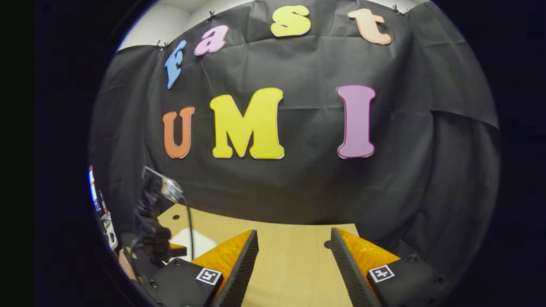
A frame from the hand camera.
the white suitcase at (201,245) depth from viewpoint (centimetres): 62.7
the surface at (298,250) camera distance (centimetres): 60.2
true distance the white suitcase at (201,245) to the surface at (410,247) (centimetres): 116.5
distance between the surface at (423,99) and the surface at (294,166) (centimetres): 71.8
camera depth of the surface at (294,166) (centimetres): 68.6
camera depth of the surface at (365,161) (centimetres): 64.8
